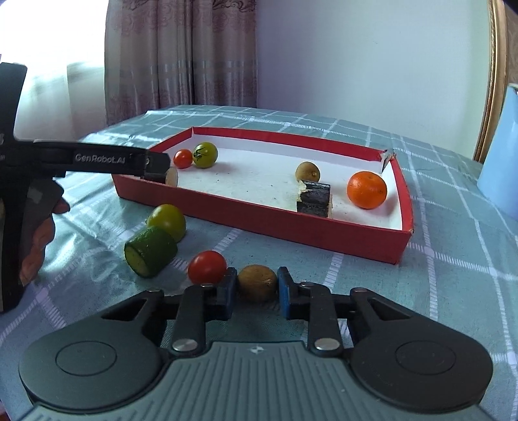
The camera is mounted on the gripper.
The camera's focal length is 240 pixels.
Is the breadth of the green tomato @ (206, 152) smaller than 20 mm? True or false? false
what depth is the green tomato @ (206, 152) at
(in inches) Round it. The green tomato @ (206, 152) sits about 12 in away.
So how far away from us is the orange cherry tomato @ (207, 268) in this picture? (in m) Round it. Around 0.16 m.
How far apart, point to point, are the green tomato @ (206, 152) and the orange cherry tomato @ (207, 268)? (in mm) About 193 mm, straight-line.
